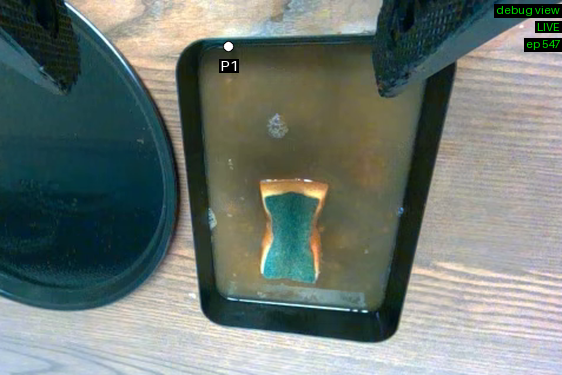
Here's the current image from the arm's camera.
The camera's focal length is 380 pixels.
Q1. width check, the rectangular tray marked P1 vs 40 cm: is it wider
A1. No

